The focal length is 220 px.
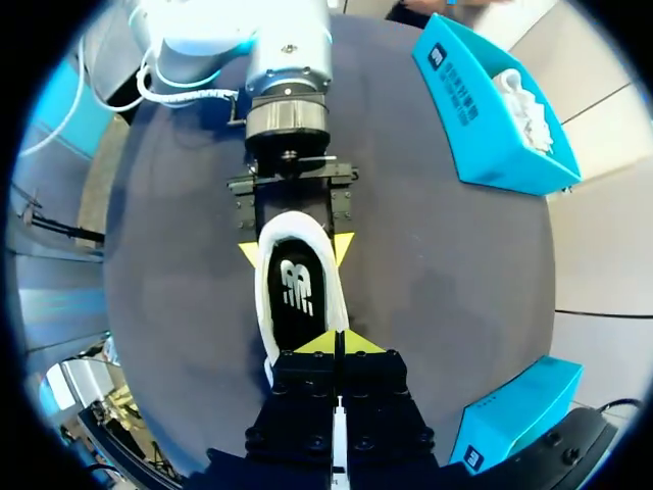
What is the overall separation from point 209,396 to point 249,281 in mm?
199

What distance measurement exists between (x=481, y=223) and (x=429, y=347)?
0.710ft

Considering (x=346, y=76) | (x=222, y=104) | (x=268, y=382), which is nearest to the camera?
(x=268, y=382)

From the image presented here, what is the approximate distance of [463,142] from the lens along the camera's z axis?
0.27 meters

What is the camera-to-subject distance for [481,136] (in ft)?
0.75

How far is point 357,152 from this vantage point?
0.28 metres

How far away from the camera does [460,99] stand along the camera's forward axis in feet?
0.80

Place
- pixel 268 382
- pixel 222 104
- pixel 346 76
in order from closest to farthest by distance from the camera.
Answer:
1. pixel 268 382
2. pixel 222 104
3. pixel 346 76

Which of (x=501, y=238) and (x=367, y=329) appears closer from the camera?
(x=367, y=329)

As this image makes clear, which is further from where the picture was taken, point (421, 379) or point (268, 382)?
point (421, 379)

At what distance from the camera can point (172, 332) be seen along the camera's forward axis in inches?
8.78

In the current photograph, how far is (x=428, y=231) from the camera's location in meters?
0.28

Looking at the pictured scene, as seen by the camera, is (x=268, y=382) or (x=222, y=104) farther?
(x=222, y=104)

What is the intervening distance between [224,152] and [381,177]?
229mm

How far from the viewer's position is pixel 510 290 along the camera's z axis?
0.990ft

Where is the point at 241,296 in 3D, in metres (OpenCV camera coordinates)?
(-0.124, 0.057, 0.244)

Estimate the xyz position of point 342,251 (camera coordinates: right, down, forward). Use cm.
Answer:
(0.2, 0.0, 22.4)

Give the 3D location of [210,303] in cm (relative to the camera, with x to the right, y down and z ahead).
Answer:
(-16.9, 6.8, 23.7)

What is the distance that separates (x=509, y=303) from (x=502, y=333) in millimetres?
57

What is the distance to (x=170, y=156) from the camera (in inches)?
9.51

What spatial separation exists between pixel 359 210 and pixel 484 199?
0.758ft

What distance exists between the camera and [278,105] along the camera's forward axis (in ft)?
0.39

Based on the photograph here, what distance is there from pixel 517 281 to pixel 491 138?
0.27 metres
